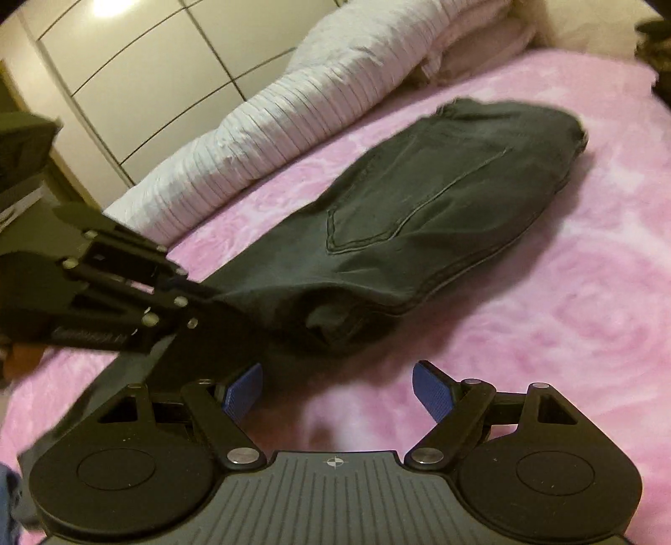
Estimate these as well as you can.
Which is at a greater distance from the camera, the spot at pixel (437, 312) or the spot at pixel (86, 150)? the spot at pixel (86, 150)
How far off is the spot at pixel (479, 320) from whoever took this picture? 174 millimetres
How far do you reckon the spot at pixel (565, 293) is from the spot at pixel (503, 400)? 120 millimetres
